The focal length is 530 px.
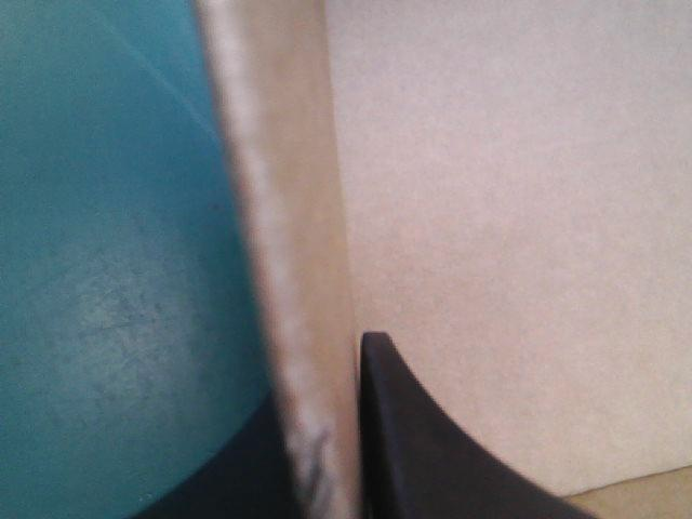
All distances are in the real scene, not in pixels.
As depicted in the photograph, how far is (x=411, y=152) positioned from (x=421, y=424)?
0.400 ft

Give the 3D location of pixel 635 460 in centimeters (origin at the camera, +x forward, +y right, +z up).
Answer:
(20.7, 11.2, -8.7)

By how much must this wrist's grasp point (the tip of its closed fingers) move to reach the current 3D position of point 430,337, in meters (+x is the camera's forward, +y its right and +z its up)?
(0.078, 0.031, -0.007)

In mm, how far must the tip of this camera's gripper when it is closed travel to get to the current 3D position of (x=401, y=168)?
89

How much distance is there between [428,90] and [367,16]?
0.032 m

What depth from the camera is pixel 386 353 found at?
0.343 ft

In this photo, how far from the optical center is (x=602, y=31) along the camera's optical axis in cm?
18.1

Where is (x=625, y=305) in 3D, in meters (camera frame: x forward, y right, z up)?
(0.197, 0.103, -0.026)

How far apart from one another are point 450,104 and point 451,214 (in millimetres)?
38

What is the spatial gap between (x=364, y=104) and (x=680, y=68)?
0.107 meters

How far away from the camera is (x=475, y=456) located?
7.1 centimetres

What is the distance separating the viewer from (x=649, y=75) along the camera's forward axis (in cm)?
18.3

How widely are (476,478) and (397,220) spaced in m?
0.130

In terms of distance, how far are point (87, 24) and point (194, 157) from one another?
0.055 m

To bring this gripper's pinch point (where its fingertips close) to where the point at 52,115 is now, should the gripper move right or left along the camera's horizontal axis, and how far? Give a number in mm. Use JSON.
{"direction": "left", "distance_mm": 95}

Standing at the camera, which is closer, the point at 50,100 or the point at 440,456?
the point at 440,456

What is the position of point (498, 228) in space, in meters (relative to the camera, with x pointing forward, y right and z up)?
(0.192, 0.056, 0.002)

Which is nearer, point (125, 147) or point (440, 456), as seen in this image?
point (440, 456)

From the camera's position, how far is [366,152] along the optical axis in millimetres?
187

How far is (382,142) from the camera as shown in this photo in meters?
0.186

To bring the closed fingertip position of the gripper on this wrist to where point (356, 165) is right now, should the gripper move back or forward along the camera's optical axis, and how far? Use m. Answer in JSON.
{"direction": "forward", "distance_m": 0.067}

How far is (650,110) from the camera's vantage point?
18.5 centimetres

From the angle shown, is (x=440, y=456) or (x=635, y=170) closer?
(x=440, y=456)

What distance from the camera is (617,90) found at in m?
0.184

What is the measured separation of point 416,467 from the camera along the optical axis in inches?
2.69
